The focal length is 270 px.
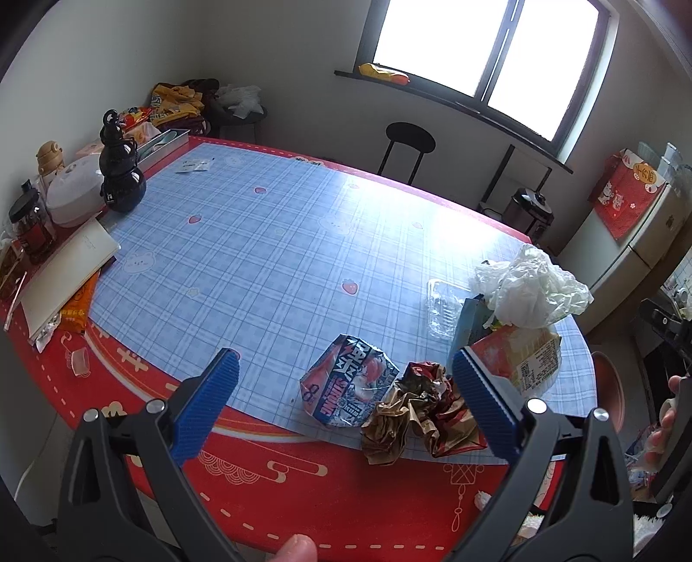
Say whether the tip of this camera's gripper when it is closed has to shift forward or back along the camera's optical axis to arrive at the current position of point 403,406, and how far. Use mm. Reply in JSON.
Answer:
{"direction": "forward", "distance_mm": 128}

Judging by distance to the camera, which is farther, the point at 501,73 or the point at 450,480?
the point at 501,73

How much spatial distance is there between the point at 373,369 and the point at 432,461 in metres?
0.15

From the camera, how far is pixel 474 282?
0.40 meters

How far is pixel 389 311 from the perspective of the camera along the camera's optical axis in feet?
1.32

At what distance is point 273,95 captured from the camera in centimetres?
112.3

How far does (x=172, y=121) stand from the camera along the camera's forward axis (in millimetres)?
709

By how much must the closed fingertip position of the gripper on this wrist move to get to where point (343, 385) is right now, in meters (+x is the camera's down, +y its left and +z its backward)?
(0.090, 0.003, -0.160)

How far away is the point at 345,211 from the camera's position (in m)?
0.55

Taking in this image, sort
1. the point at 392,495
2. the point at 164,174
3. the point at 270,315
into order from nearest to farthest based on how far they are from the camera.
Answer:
the point at 392,495 → the point at 270,315 → the point at 164,174

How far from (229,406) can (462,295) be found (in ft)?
1.36

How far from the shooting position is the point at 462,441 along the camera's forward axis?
0.24 m

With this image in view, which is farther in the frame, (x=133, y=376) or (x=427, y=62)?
(x=427, y=62)

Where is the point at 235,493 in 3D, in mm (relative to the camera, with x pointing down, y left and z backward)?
(231, 118, -196)

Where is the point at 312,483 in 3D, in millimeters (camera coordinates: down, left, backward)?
(223, 38, -224)

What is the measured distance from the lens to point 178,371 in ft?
0.89

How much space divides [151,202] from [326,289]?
0.44m

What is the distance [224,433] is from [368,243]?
393 mm

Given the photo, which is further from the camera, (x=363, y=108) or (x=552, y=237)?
(x=552, y=237)

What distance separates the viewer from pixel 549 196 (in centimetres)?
136.4

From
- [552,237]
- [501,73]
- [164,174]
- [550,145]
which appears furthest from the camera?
[552,237]

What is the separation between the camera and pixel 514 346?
27.5 centimetres

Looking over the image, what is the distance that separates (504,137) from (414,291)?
4.428ft

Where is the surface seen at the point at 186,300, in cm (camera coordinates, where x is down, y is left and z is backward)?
(3.3, 23.1, -33.6)

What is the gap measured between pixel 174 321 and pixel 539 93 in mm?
1992

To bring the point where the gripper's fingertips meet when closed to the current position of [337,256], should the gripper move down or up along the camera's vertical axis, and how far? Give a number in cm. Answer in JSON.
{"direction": "up", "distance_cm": 7.2}

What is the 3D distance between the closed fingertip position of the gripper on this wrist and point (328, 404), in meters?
0.18
